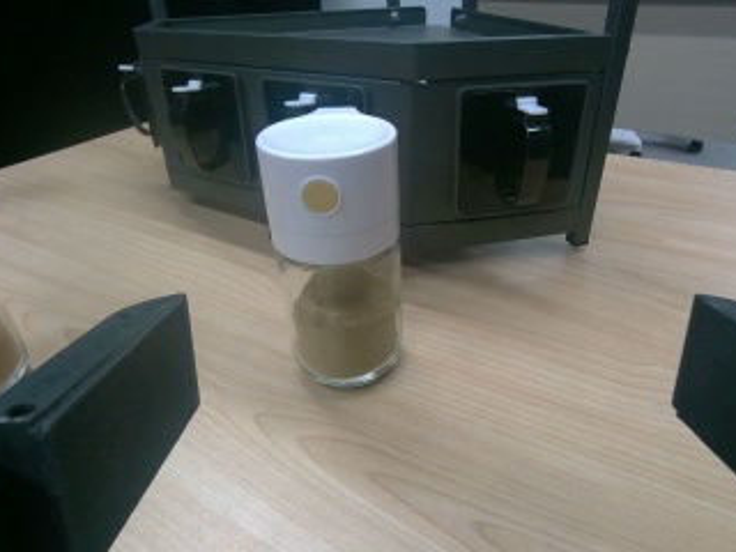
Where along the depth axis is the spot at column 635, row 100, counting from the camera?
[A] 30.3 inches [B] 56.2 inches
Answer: B
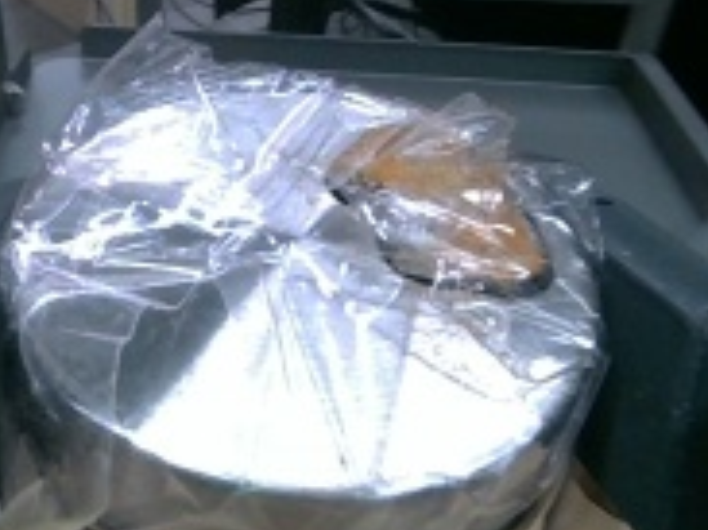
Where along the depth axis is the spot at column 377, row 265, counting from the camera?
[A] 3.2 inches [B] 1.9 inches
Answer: A
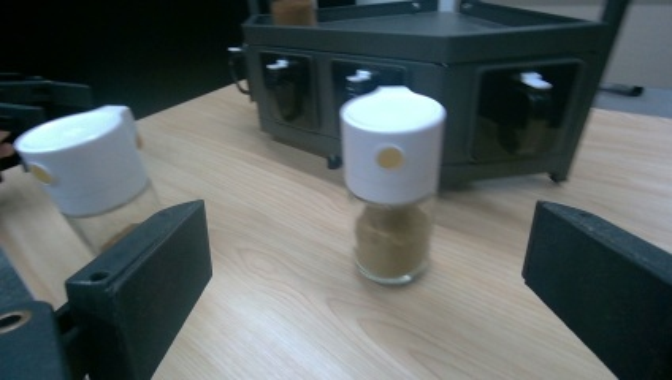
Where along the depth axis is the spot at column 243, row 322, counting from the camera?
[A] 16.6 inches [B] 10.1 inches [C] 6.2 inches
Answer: B
